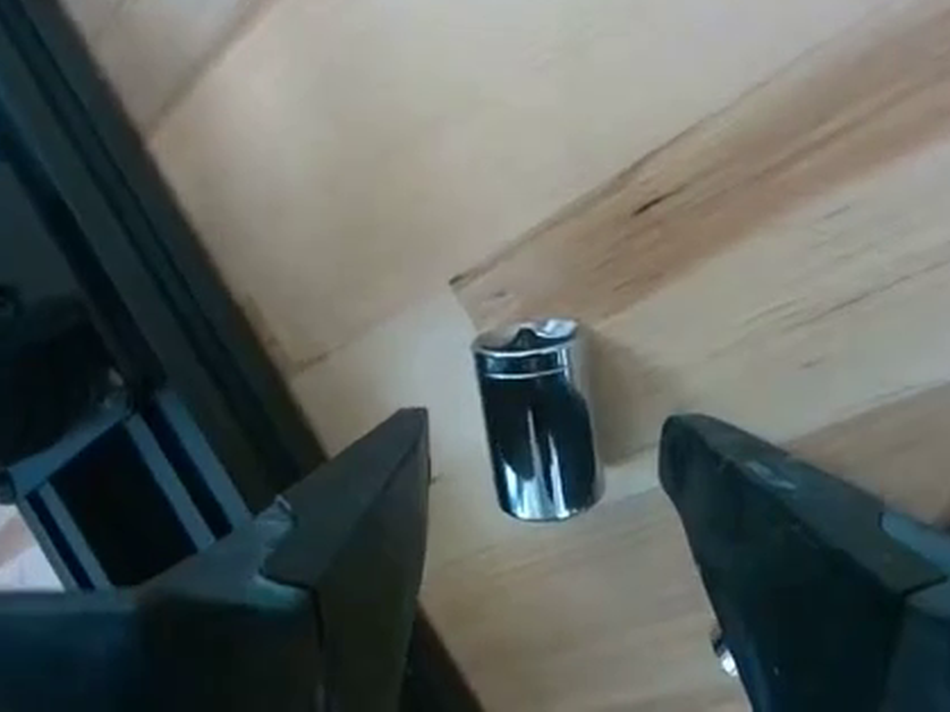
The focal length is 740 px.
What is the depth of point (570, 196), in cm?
10.1
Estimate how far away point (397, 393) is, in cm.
12.5
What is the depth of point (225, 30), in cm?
12.0
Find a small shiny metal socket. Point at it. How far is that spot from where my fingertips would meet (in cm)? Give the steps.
Where the fingertips would meet: at (559, 439), depth ≈ 11.0 cm
Small shiny metal socket: at (538, 422), depth ≈ 10.1 cm
Ahead = object depth − fingertip depth = 10.1 − 11.0 = -0.9 cm
Right of the fingertips ≈ -0.4 cm
Down from the fingertips ≈ -0.4 cm
Straight-line distance = √(ahead² + right² + down²) = √((-0.9)² + (-0.4)² + (-0.4)²) = 1.1 cm
